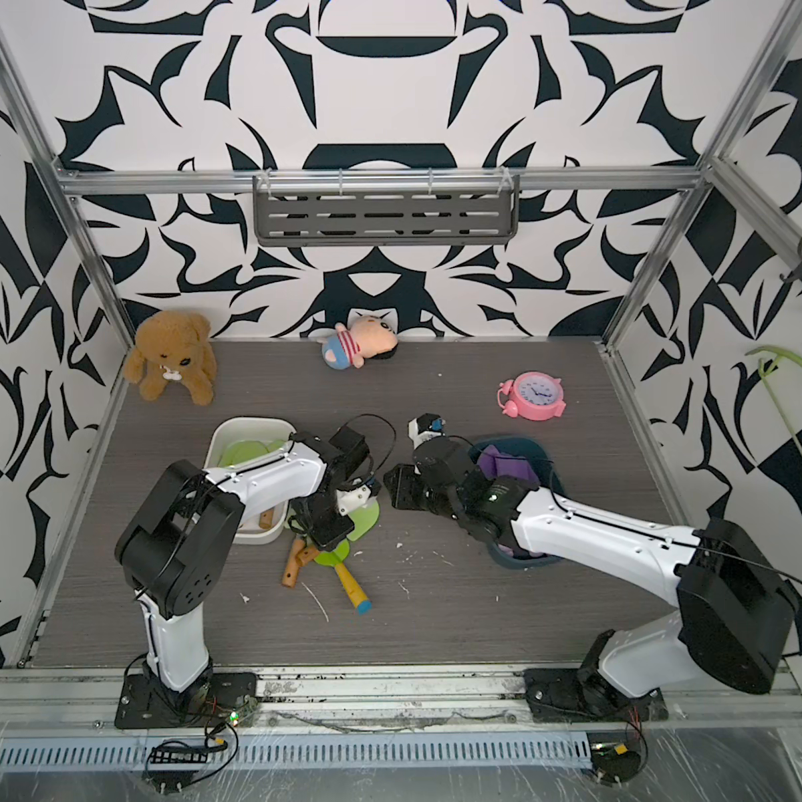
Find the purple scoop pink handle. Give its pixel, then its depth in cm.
(492, 464), 95.7 cm
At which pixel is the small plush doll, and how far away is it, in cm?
(370, 337), 113.4 cm
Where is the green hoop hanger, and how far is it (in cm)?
(764, 364), 80.1 cm
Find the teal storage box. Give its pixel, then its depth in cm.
(547, 473), 95.8 cm
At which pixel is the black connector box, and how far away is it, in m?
(611, 760), 0.727 m
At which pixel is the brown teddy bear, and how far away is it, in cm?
(172, 345), 97.1 cm
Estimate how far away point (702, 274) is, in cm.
96.5
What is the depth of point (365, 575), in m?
0.878
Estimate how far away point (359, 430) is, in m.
0.797
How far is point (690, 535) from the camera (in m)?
0.478
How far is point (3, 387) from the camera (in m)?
0.830
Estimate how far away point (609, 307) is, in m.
1.206
